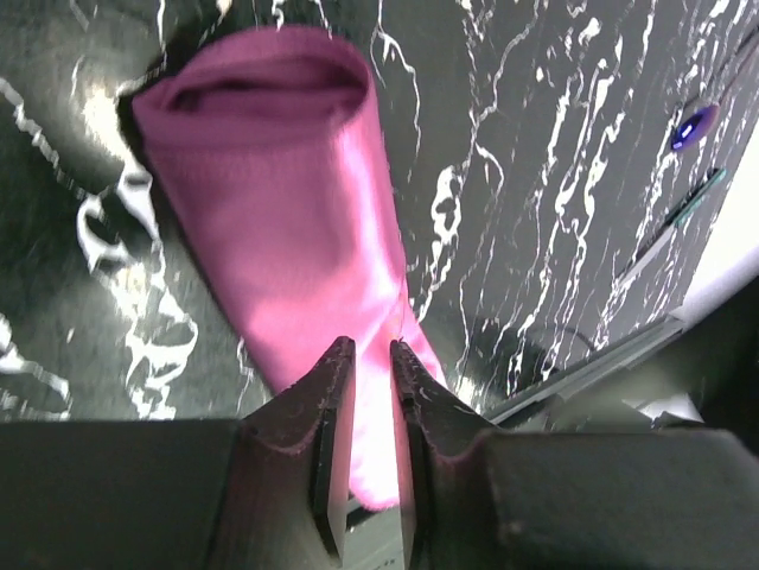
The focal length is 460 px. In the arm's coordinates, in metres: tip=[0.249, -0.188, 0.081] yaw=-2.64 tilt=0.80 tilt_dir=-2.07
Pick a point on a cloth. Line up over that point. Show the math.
Cloth: at (265, 149)
Where the gripper would land: (315, 308)
Error right in the image ~ -0.014 m
Error up in the image ~ 0.059 m
Image right, in the arm's axes = (cos(yaw), sin(yaw)) = (cos(-2.64), sin(-2.64)) = (-0.877, -0.481)
Image up, in the arm's axes = (-sin(yaw), cos(yaw)) = (0.481, -0.877)
Move = error right * image right + error up * image up = -0.014 * (-0.877, -0.481) + 0.059 * (0.481, -0.877) = (0.041, -0.045) m
New position = tip + move = (0.249, -0.188) + (0.041, -0.045) = (0.290, -0.233) m
Distance to move = sqrt(0.041**2 + (-0.045)**2) = 0.061 m
Lined up to begin with (within 0.02 m)? 0.061 >= 0.02, so no
